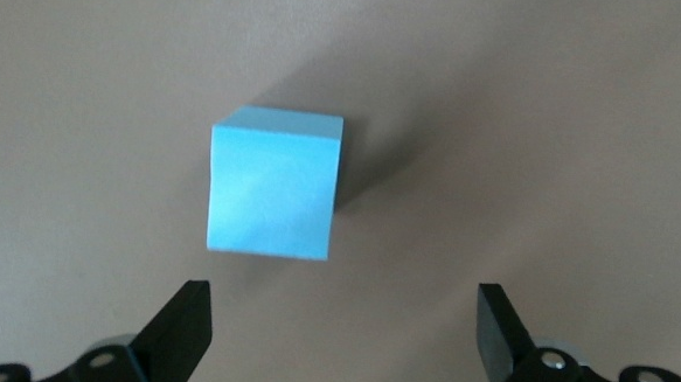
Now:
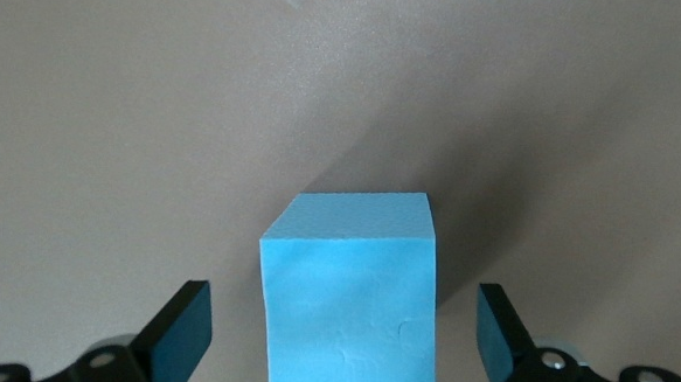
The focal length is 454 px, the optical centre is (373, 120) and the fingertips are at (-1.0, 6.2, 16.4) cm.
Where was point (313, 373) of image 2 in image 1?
[241, 229]
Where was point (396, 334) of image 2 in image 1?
[305, 206]
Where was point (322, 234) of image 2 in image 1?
[259, 127]
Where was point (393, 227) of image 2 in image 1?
[311, 129]
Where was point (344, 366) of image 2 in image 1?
[264, 226]
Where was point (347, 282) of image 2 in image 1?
[273, 165]
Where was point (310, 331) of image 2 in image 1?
[242, 198]
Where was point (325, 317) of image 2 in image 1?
[254, 189]
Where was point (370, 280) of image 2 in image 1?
[290, 165]
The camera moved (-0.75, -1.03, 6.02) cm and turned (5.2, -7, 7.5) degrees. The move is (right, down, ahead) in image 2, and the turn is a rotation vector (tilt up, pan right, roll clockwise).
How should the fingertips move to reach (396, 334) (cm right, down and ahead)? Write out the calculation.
Match in image 1: (305, 206)
Lens distortion: small
Without the rotation = (305, 206) rotated by (-5.2, 7, -7.5) degrees = (375, 253)
Shift in y = 253 - 334 = -81 px
Pixels from centre = 253 - 120 = 133 px
Depth = (focal length × move down - pixels from centre × move ahead) / shift = (454 × (-1.03) - 133 × 6.02) / (-81) = (-467.62 - 800.66) / (-81) = -1268.28 / (-81) = 15.7 cm
Right of the camera = (x - centre x) × depth / focal length = (396 - 373) × 15.7 / 454 = 0.8 cm
Down from the camera = (y - centre y) × depth / focal length = (334 - 120) × 15.7 / 454 = 7.4 cm
Offset = (right, down, depth) - fingertips = (0.8, 7.4, 15.7) - (-1.0, 6.2, 16.4) = (1.8, 1.2, -0.7) cm
If I closed now, would that point be between the fingertips? maybe
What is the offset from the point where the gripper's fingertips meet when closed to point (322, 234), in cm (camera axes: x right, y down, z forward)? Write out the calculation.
Match in image 1: (259, 127)
Lens distortion: small
Without the rotation = (259, 127) rotated by (-5.2, 7, -7.5) degrees = (320, 179)
Shift in y = 179 - 234 = -55 px
Pixels from centre = 179 - 120 = 59 px
Depth = (focal length × move down - pixels from centre × move ahead) / shift = (454 × (-1.03) - 59 × 6.02) / (-55) = (-467.62 - 355.18) / (-55) = -822.8 / (-55) = 15.0 cm
Right of the camera = (x - centre x) × depth / focal length = (322 - 373) × 15.0 / 454 = -1.7 cm
Down from the camera = (y - centre y) × depth / focal length = (234 - 120) × 15.0 / 454 = 3.8 cm
Offset = (right, down, depth) - fingertips = (-1.7, 3.8, 15.0) - (-1.0, 6.2, 16.4) = (-0.7, -2.4, -1.4) cm
If I closed now, would that point be between the fingertips? no
